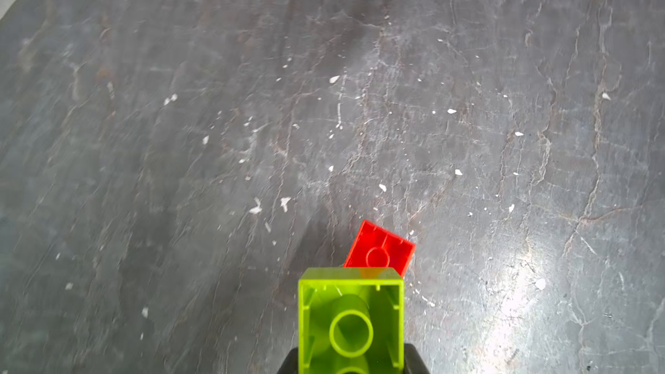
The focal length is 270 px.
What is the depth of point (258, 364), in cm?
19.5
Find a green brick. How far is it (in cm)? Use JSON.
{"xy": [351, 299], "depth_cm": 8.0}
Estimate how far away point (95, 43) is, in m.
0.255
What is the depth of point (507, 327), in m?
0.191
